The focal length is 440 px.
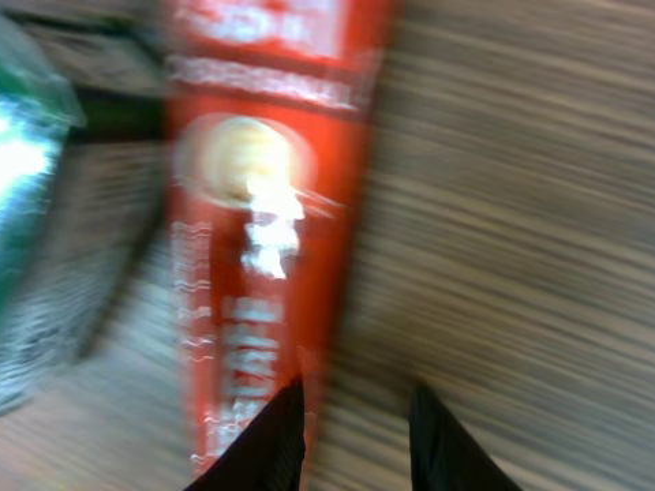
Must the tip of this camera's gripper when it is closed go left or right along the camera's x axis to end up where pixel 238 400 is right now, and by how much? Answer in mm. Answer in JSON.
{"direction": "left", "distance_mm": 25}

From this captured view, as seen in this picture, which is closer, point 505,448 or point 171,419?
point 505,448

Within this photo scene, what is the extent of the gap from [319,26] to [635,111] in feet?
0.162

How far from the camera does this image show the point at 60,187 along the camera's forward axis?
0.070 meters

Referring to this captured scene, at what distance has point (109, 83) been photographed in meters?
0.069

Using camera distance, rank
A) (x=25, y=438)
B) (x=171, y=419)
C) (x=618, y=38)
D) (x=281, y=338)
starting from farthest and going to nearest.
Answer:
(x=25, y=438) > (x=171, y=419) > (x=281, y=338) > (x=618, y=38)

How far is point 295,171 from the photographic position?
73 millimetres

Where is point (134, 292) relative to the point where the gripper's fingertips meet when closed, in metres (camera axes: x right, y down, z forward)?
(-0.054, -0.023, 0.018)

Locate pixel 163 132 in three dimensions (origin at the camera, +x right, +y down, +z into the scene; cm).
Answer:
(-2.8, -1.9, 7.7)

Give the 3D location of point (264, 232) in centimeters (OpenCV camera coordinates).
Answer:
(-1.1, -0.2, 7.8)

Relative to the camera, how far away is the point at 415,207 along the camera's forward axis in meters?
0.081

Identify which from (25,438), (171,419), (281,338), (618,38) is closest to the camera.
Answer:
(618,38)

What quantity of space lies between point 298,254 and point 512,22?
5.1cm

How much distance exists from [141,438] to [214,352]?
6.4 centimetres

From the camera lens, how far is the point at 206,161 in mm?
75

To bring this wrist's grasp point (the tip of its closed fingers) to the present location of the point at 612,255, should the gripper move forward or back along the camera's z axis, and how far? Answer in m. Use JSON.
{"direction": "back", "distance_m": 0.023}

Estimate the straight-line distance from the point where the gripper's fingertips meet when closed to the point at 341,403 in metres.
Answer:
0.008

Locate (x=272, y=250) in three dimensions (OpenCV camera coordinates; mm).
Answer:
(-10, 1, 79)

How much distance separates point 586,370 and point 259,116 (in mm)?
74

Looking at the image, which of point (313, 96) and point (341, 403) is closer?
point (313, 96)

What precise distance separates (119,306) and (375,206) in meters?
0.074

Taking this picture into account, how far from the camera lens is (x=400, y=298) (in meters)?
0.088

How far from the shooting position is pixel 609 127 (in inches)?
2.57

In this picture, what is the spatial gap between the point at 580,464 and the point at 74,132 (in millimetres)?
108

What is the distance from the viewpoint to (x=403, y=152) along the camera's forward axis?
0.256 ft

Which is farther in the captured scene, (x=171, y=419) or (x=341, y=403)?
(x=171, y=419)

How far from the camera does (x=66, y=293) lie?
9.2cm
